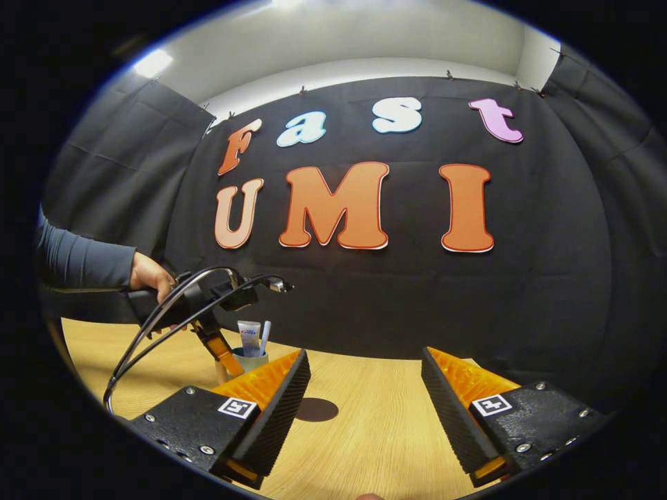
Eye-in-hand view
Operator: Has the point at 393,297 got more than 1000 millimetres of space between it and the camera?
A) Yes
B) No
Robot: B) No
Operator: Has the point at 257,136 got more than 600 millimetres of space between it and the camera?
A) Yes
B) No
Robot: A) Yes
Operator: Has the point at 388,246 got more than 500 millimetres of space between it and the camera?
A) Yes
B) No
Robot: A) Yes
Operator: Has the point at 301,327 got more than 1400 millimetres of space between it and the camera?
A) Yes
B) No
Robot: B) No
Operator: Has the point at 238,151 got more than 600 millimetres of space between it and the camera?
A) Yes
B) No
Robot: A) Yes
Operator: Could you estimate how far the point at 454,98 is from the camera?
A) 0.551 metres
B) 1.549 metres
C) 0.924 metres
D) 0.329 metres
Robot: A) 0.551 metres
